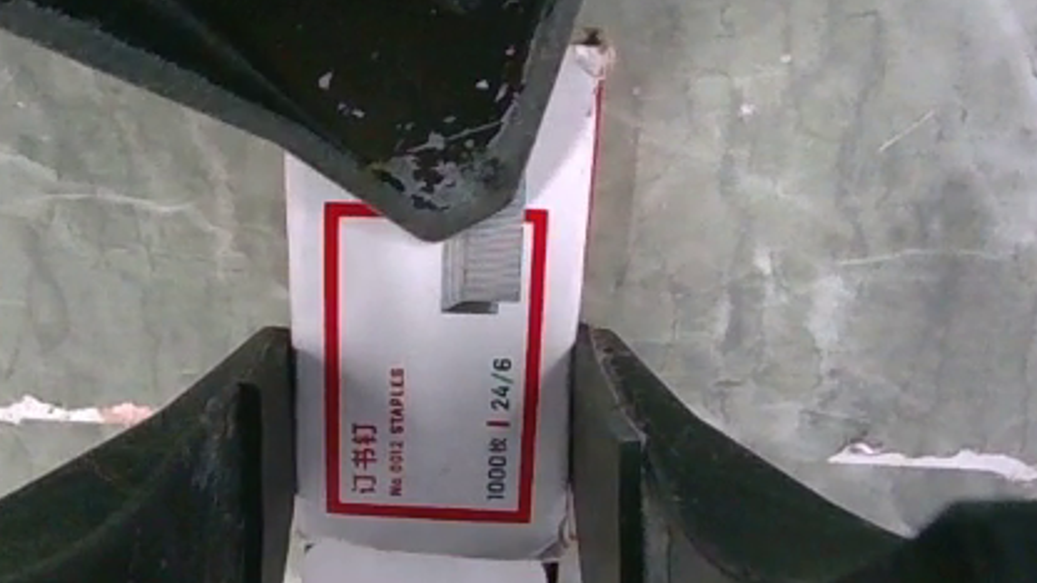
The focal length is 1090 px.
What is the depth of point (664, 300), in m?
0.150
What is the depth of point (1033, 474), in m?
0.156
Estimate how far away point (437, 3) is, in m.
0.096
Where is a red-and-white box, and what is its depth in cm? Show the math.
Position in the image: (434, 325)
Edge pixels: (293, 326), (574, 343)
Size in the image = √((574 − 293)² + (343 − 326)²) = 282 px
Physical size ≈ 3.6 cm
Distance from the camera = focal length × physical size ÷ size in the image = 1090 × 3.6 ÷ 282 = 13.9 cm
